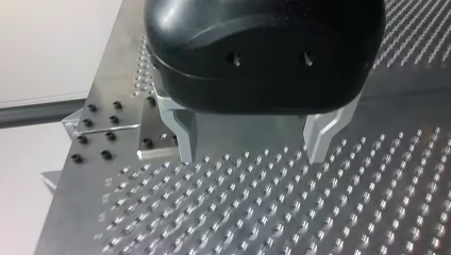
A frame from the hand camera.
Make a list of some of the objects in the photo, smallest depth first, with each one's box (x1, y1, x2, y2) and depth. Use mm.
1. black screw: [70, 154, 83, 164], 327 mm
2. black screw: [100, 150, 113, 160], 329 mm
3. black screw: [141, 138, 153, 149], 329 mm
4. metal block: [136, 96, 178, 159], 345 mm
5. black screw: [77, 135, 88, 144], 350 mm

